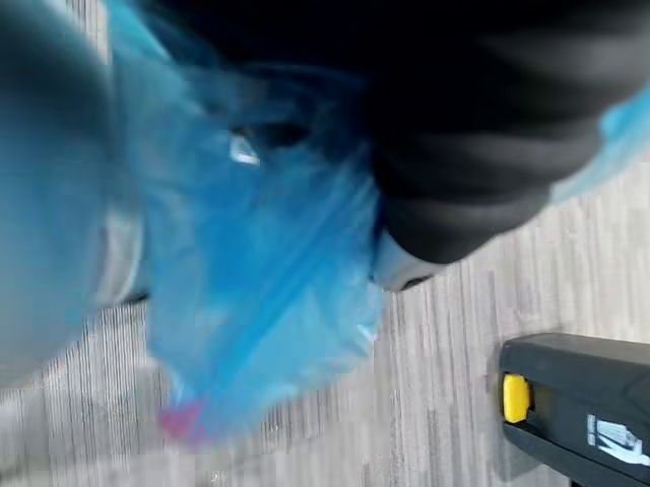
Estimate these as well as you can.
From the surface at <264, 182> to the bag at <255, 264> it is 2.4 centimeters.
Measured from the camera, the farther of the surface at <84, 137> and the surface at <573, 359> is the surface at <573, 359>.
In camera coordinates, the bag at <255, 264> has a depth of 8.4 centimeters.
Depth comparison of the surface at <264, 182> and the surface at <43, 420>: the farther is the surface at <43, 420>.
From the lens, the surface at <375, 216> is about 7.4 centimeters away.
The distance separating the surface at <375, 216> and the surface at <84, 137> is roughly 7.9 centimeters.
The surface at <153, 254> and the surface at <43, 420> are 54.7 centimeters apart.
